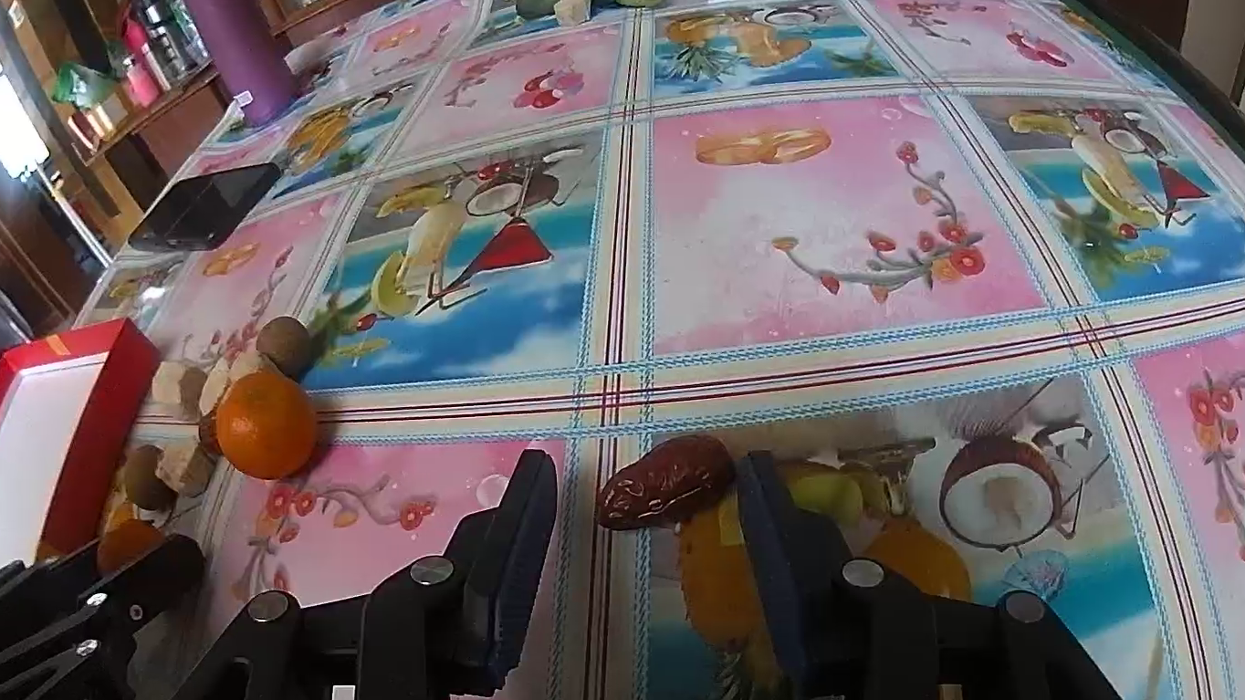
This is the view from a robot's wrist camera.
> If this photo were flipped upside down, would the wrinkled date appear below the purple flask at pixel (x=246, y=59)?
no
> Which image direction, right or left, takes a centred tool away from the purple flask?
right
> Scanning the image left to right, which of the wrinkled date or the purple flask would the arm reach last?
the wrinkled date
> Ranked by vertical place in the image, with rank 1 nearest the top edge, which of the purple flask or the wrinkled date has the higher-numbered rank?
the wrinkled date
